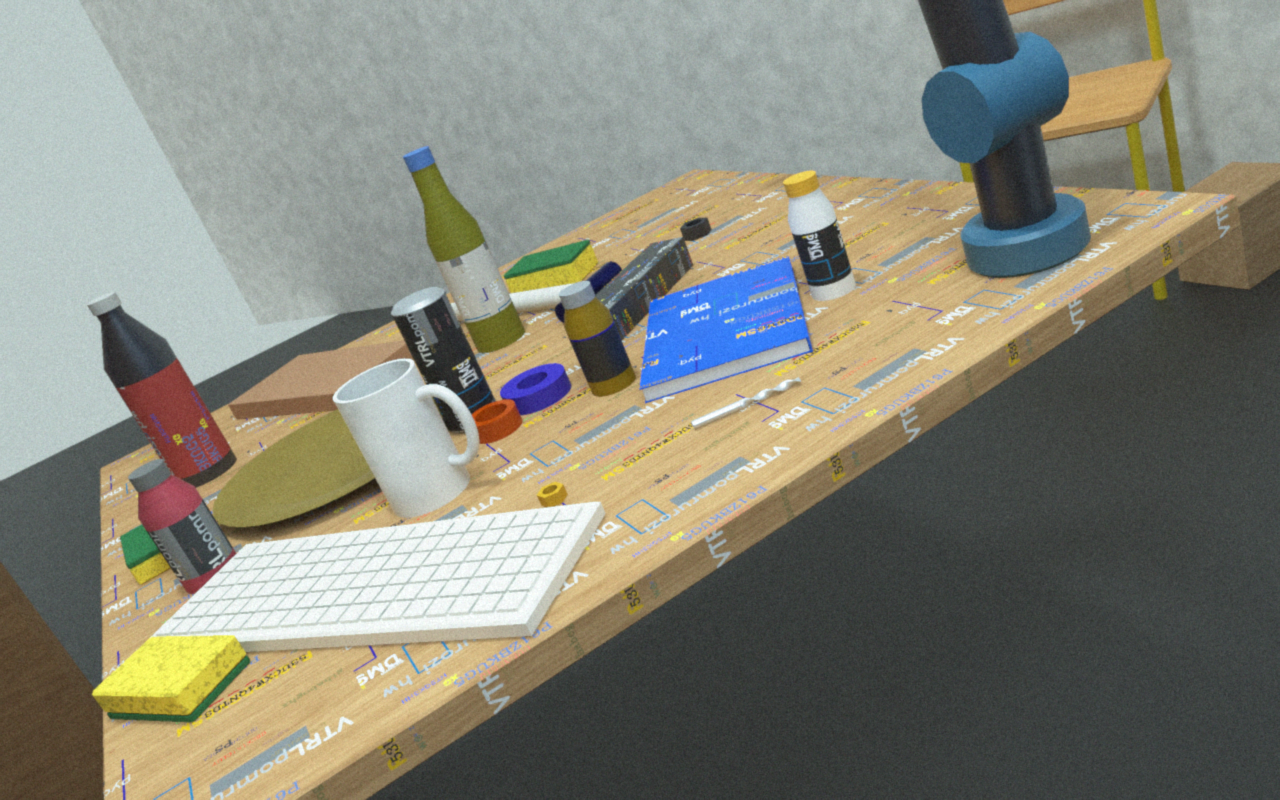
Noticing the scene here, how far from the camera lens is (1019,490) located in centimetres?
201.2

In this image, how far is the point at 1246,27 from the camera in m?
2.689

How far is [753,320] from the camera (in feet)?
3.108

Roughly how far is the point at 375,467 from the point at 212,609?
164 millimetres

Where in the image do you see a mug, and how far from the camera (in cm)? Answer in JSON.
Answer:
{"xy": [407, 436], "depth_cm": 84.4}

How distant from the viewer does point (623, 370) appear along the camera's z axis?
37.34 inches

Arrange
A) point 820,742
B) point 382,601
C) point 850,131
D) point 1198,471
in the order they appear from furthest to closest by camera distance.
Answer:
point 850,131, point 1198,471, point 820,742, point 382,601

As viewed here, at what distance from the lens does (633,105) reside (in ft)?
12.397

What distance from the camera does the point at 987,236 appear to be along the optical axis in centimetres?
87.0

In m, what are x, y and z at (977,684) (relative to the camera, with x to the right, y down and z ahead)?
(0.521, 0.439, 1.616)

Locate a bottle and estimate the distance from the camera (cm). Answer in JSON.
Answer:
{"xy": [595, 341], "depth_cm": 93.0}

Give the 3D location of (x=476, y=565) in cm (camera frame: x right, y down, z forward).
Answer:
(-11.3, 11.5, 72.4)

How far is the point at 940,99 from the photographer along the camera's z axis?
837mm

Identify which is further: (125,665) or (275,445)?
(275,445)

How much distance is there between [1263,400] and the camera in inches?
78.26

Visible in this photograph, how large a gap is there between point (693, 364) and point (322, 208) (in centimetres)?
446.6

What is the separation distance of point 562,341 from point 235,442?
420mm

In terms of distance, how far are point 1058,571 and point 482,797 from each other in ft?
3.458

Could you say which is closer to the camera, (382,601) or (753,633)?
(382,601)
